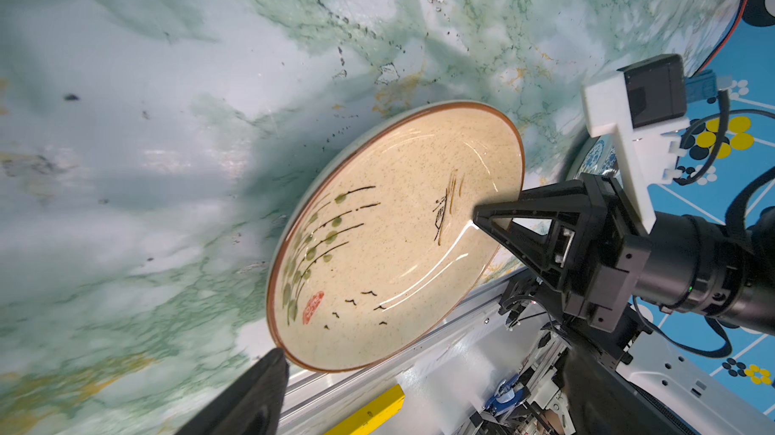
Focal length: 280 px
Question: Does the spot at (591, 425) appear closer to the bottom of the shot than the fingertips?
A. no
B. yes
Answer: B

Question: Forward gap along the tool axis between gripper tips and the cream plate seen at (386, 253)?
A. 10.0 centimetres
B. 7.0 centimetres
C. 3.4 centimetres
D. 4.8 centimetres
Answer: A

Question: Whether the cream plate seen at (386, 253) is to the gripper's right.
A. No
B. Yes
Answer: A

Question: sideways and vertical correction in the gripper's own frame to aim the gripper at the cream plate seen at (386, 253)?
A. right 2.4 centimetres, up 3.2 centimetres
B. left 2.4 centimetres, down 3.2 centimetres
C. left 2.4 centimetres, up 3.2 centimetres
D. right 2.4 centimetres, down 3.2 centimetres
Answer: B

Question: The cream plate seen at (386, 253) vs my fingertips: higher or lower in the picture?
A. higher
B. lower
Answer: A

